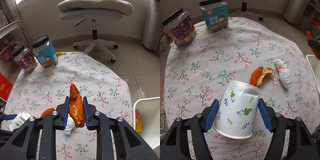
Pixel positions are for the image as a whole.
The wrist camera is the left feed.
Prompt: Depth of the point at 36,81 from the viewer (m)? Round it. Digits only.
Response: 0.34

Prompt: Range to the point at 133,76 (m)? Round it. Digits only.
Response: 0.58

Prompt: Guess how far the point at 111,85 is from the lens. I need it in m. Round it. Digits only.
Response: 0.27

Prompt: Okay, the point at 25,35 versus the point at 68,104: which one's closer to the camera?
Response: point at 68,104

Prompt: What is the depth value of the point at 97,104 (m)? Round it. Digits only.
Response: 0.24

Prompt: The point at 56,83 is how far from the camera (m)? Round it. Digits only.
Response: 0.31

